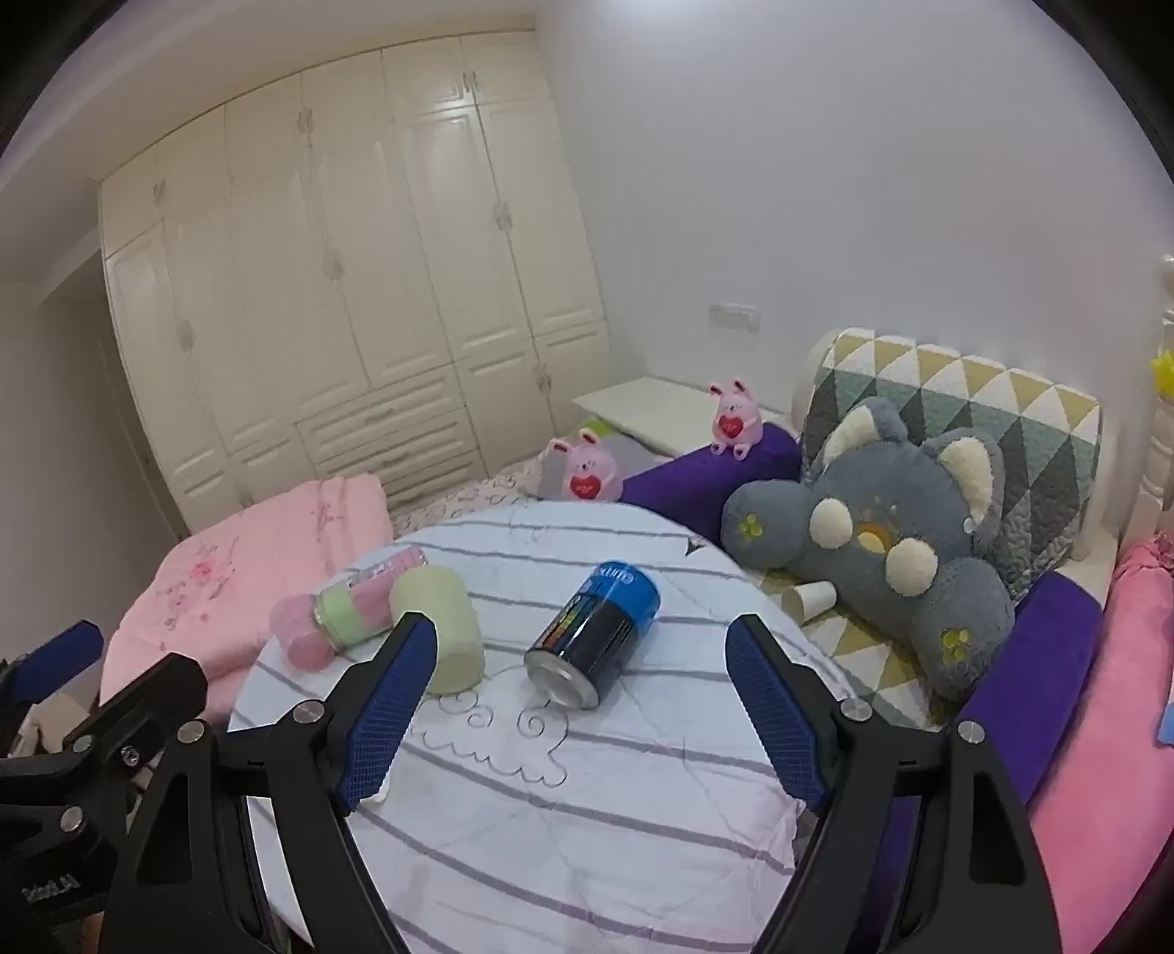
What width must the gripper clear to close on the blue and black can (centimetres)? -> 6.1 centimeters
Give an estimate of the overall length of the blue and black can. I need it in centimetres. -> 12.0 centimeters
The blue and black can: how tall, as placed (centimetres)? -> 5.9 centimeters
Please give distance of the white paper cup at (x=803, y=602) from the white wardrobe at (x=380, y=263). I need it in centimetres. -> 199.5 centimeters
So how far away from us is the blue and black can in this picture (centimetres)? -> 29.5 centimeters
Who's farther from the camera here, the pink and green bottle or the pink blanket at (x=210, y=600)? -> The pink blanket
